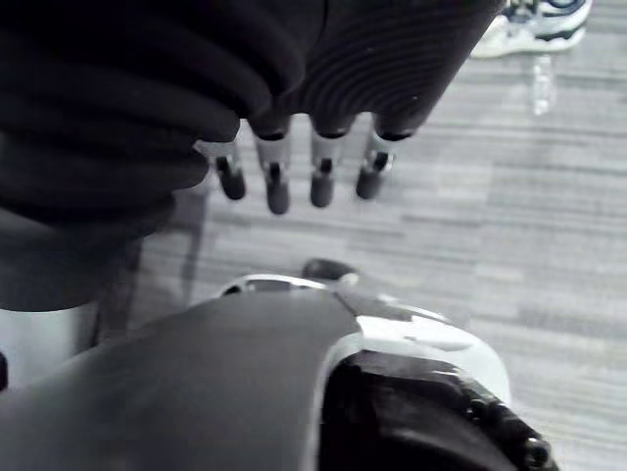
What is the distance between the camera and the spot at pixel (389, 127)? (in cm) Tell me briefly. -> About 10.0 cm.
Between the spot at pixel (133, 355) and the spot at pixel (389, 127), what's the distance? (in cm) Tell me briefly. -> Around 10.9 cm, point to point.
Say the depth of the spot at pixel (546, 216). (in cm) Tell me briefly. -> Approximately 49.2 cm.
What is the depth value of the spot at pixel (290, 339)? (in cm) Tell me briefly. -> Estimated at 11.1 cm.
